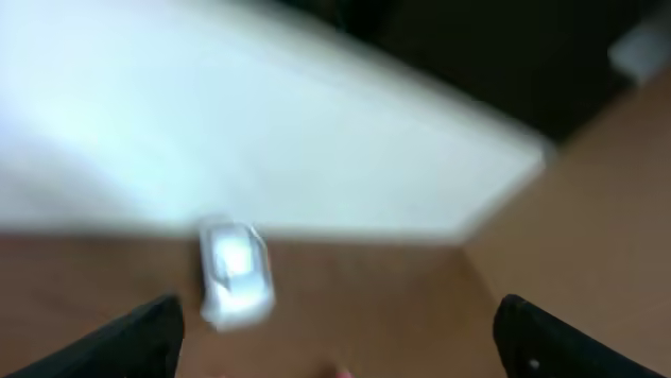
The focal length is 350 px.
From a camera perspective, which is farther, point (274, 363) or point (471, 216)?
point (471, 216)

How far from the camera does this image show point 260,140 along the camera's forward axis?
1.615 ft

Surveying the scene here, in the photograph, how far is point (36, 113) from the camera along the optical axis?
0.355 metres

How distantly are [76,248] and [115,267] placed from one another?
0.055 meters

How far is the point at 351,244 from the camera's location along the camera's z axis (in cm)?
80.6

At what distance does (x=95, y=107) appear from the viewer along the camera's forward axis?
372 mm

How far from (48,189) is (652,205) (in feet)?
3.486

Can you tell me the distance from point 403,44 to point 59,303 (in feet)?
1.875

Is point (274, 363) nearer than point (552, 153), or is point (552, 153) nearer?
point (274, 363)

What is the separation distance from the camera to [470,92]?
0.615 m

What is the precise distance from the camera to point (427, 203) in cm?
83.6

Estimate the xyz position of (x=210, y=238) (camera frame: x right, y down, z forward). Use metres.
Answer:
(-0.184, 0.073, 0.508)

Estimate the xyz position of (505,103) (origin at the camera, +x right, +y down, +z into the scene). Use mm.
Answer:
(333, -167, 669)

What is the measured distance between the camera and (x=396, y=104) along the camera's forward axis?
21.26 inches

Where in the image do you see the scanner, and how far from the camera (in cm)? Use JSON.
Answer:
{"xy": [235, 272], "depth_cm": 50.8}

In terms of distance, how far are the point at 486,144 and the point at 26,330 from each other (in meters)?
0.796

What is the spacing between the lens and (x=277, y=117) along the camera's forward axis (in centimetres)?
47.2

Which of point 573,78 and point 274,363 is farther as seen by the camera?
point 573,78
